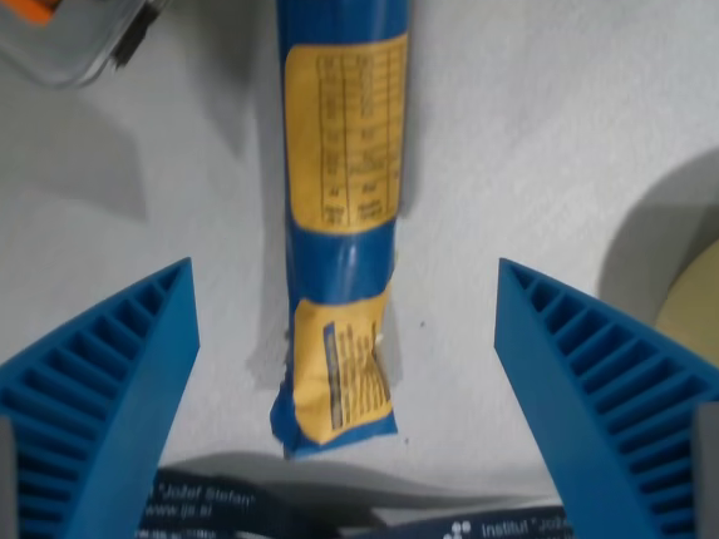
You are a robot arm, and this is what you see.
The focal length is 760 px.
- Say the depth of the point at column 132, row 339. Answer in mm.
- Approx. 122 mm.
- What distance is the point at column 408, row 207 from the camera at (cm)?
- Approx. 23.9 cm.
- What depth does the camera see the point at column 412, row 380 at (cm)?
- Approx. 26.4 cm.
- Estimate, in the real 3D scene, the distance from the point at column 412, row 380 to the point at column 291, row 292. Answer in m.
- Approx. 0.063 m.
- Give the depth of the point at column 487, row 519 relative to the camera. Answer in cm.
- Approx. 27.6 cm.
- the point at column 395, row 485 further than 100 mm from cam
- Yes.
